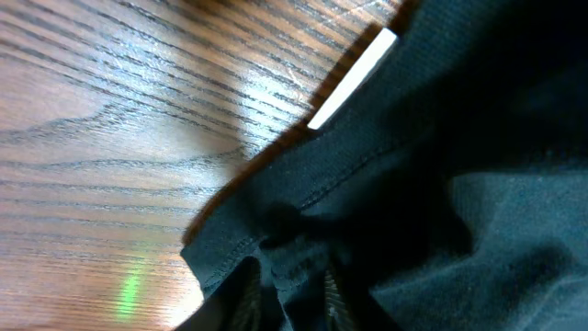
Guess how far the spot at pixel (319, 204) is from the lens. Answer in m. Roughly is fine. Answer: 0.09 m
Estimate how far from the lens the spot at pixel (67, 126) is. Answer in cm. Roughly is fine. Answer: 7 cm
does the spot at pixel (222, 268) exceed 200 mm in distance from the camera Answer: No
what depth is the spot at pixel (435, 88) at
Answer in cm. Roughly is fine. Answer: 6 cm
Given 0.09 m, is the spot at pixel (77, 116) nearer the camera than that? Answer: Yes
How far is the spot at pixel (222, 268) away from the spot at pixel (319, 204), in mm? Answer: 48 mm
